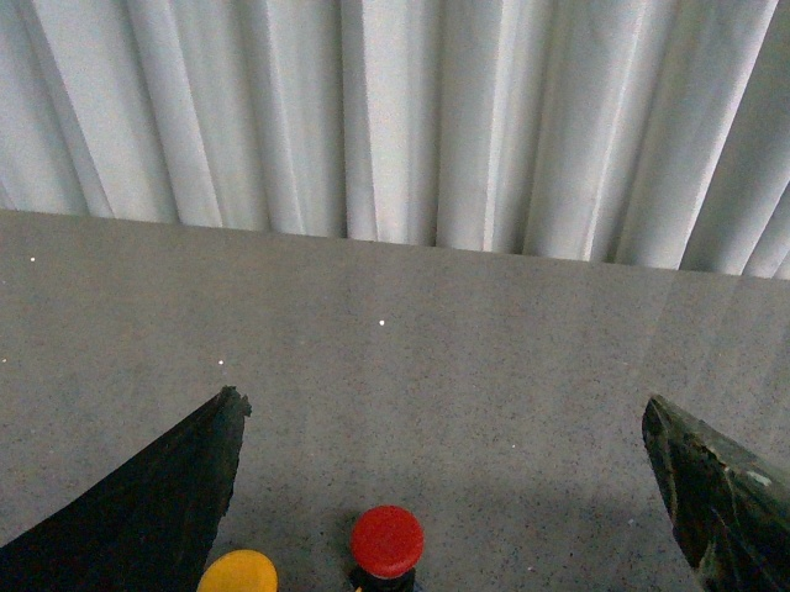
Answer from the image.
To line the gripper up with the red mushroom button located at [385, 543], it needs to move 13 mm to the left.
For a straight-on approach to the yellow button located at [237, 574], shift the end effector 85 mm to the left and 164 mm down.
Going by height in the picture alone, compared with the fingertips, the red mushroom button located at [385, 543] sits lower.
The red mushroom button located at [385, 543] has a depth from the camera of 250 mm.
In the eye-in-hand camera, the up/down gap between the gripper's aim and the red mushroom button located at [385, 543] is 162 mm down.
